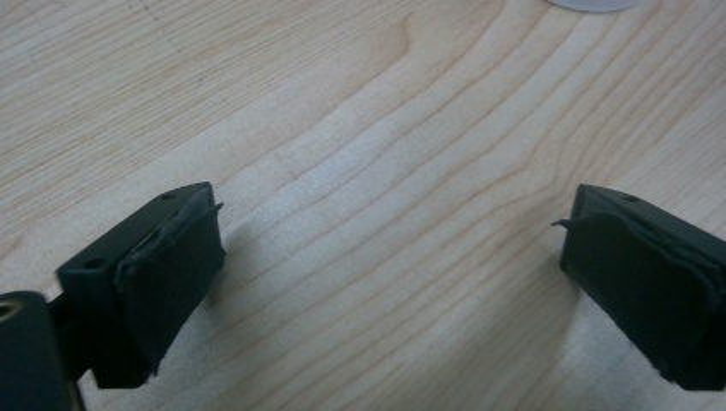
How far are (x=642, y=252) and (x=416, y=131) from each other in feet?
0.215

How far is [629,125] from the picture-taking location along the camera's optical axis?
0.114 meters

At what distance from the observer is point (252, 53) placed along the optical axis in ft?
0.407

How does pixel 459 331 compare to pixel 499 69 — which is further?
pixel 499 69

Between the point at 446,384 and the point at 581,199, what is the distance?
53 mm

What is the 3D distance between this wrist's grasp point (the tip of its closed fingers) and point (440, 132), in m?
0.028

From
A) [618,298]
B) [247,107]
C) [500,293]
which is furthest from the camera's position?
[247,107]

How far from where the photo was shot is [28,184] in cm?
10.6

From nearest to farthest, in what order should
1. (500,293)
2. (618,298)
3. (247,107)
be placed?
(618,298)
(500,293)
(247,107)

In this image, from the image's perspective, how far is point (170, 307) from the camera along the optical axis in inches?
2.70

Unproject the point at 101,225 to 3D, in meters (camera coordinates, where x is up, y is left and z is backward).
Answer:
(-0.005, 0.072, -0.102)

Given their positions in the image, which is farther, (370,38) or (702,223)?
(370,38)

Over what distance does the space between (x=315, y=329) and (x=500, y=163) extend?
0.069 metres

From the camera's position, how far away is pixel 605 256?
0.247ft

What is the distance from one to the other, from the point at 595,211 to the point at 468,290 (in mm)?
34

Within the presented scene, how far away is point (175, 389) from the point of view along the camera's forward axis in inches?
3.40

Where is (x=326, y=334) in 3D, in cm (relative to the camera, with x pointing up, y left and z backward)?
(-3.2, 0.9, -9.1)

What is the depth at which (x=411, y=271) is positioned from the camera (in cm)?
9.7

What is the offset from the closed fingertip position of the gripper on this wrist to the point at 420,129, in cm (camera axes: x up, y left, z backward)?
(2.5, -0.8, -0.1)

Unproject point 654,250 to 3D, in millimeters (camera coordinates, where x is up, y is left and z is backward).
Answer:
(-8, -51, -64)

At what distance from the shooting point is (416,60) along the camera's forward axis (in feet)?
0.403

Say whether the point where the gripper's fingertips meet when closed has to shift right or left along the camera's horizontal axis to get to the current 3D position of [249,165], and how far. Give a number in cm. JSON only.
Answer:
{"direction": "left", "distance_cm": 4.3}

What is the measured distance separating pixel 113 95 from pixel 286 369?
3.97 inches

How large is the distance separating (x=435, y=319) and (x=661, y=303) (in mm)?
46

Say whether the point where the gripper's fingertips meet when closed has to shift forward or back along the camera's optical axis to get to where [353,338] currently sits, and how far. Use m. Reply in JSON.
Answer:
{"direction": "back", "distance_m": 0.021}

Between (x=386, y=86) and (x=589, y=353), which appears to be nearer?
(x=589, y=353)

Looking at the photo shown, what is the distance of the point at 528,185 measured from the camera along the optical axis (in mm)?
106
